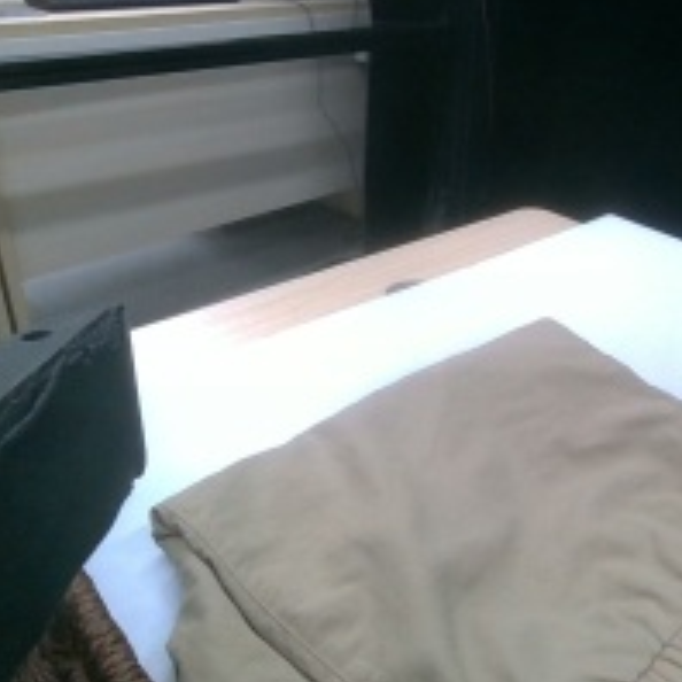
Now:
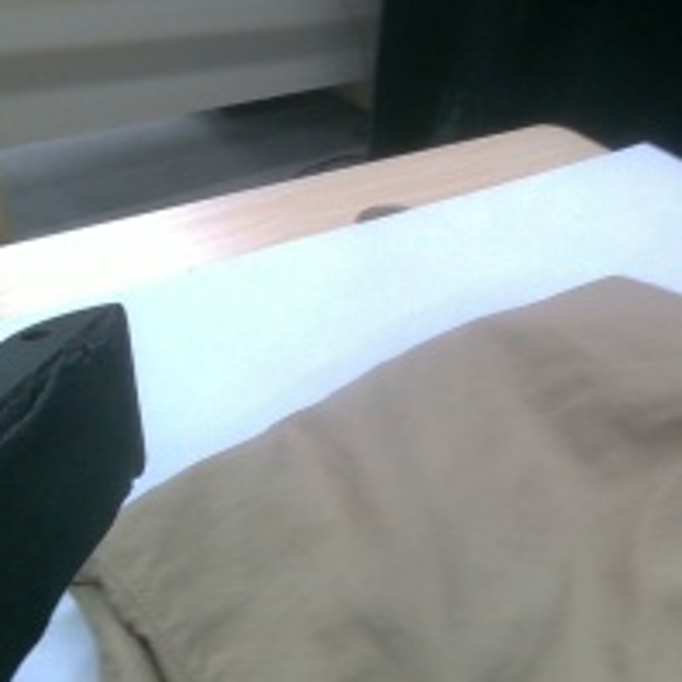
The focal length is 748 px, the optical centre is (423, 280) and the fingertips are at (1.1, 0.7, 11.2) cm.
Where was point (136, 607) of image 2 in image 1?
[201, 540]
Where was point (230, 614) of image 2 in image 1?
[266, 548]
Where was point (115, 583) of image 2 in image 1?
[187, 526]
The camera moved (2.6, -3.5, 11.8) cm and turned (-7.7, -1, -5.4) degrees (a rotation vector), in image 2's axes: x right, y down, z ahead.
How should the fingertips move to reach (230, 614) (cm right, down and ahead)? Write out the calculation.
Match in image 1: (266, 548)
Lens distortion: small
Corrected for the turn = (266, 548) rotated by (7.7, 1, 5.4) degrees = (266, 424)
Shift in y = 424 - 614 = -190 px
Pixels from centre = 424 - 280 = 144 px
Depth = (focal length × move down - pixels from centre × move ahead) / shift = (748 × (-3.5) - 144 × 11.8) / (-190) = (-2618 - 1699.2) / (-190) = -4317.2 / (-190) = 22.7 cm
Right of the camera = (x - centre x) × depth / focal length = (230 - 423) × 22.7 / 748 = -5.9 cm
Down from the camera = (y - centre y) × depth / focal length = (614 - 280) × 22.7 / 748 = 10.1 cm
From the fingertips = (right, down, depth) - fingertips = (-5.9, 10.1, 22.7) - (1.1, 0.7, 11.2) = (-7.0, 9.4, 11.5) cm
Between the fingers? no
